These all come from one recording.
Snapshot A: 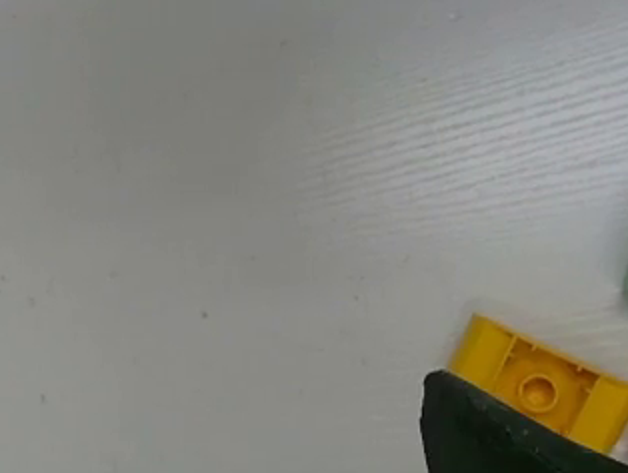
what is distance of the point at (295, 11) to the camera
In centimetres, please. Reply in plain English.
Looks like 33.2 centimeters.
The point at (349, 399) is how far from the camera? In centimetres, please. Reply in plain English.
I'd say 31.3 centimeters.
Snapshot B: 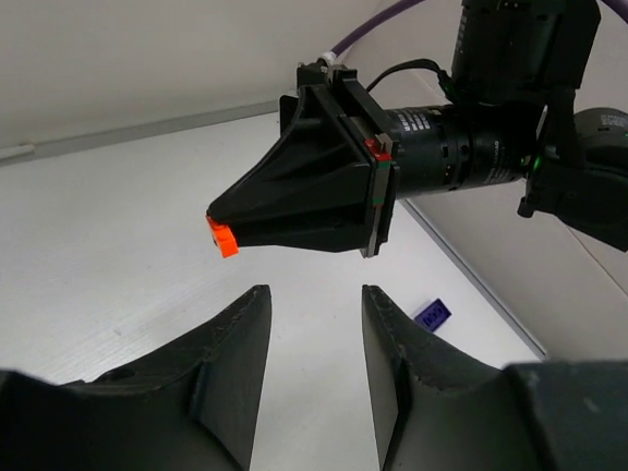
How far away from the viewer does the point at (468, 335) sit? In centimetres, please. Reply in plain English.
Close to 62.0 centimeters.
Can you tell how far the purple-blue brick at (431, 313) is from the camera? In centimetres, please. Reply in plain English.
Maybe 59.7 centimeters.
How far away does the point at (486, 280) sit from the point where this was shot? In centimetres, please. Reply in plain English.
About 76.6 centimeters.
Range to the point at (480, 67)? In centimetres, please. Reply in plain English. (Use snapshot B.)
I'd estimate 23.3 centimeters.
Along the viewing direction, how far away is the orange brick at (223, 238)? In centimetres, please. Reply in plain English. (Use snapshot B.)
I'd estimate 20.1 centimeters.
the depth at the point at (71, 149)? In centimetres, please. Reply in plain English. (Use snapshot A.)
Looks like 35.2 centimeters.
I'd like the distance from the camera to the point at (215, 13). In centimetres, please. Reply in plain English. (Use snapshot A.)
Roughly 34.1 centimeters from the viewpoint.
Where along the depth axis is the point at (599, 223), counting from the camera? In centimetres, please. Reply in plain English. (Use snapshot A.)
It's 29.8 centimeters away.
